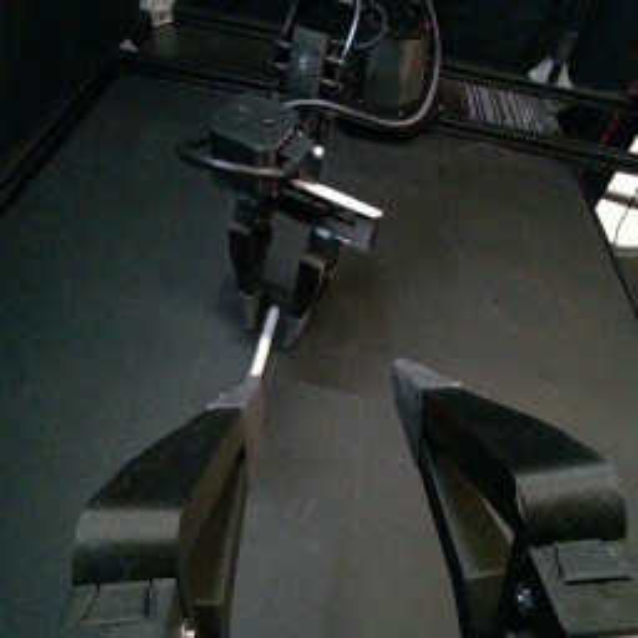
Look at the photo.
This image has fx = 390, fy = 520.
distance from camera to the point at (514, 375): 15.5 in.
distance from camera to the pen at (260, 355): 14.5 in.
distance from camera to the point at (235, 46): 28.2 in.
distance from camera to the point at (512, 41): 27.8 in.
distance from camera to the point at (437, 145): 23.7 in.
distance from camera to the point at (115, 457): 12.3 in.
